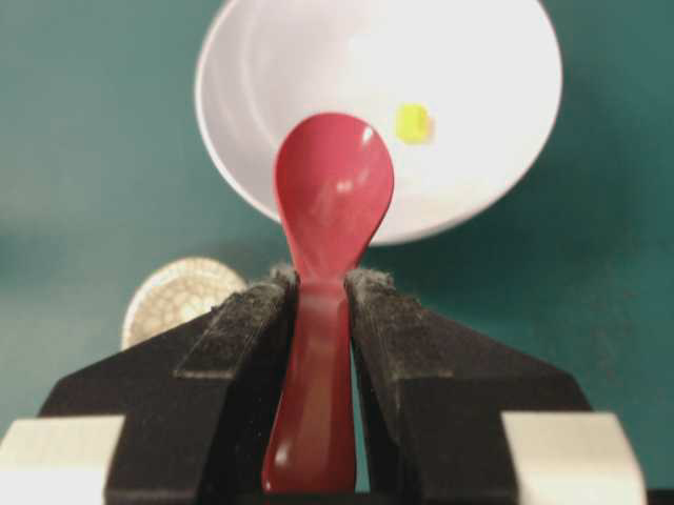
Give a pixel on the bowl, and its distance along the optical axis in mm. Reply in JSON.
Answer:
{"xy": [474, 63], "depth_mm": 337}

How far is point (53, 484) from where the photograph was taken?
7.0 cm

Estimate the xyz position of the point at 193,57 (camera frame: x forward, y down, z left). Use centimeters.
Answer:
(39.5, -11.9, 8.0)

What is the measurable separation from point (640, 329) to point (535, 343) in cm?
4.9

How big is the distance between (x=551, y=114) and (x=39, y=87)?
29.0 cm

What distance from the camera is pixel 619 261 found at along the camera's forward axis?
33.1cm

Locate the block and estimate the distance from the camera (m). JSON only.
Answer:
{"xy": [413, 123], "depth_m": 0.340}

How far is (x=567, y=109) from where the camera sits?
0.360m

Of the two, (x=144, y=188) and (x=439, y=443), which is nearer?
(x=439, y=443)

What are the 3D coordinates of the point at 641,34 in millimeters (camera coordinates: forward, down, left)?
(369, -124, -167)

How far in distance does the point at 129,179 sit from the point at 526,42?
0.216 meters

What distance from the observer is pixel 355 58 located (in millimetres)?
361

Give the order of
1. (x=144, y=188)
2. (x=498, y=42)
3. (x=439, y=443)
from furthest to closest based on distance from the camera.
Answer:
(x=144, y=188), (x=498, y=42), (x=439, y=443)

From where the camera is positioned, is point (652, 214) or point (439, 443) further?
point (652, 214)

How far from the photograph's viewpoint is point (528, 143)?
0.286 m

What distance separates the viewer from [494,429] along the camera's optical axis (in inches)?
3.08

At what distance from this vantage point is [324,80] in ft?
1.171

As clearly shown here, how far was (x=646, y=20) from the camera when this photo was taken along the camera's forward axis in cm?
37.1

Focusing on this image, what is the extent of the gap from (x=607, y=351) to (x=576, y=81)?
0.146 metres
